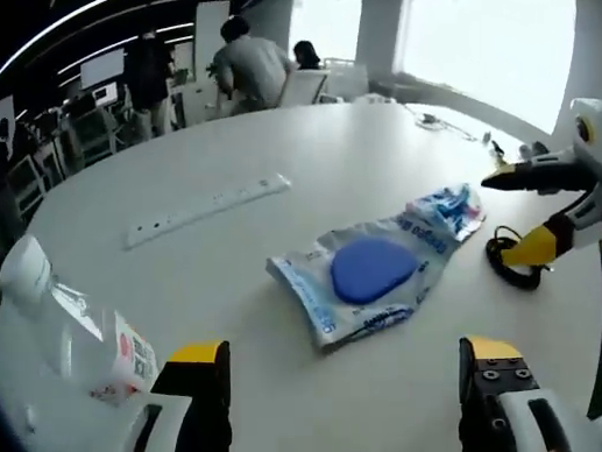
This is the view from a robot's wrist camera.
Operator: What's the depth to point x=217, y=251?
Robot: 30 cm.
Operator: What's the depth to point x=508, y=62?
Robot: 114 cm.
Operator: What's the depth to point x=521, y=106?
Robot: 123 cm.
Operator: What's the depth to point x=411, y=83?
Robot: 202 cm.
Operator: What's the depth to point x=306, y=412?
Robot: 16 cm.
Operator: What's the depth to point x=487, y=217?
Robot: 36 cm.
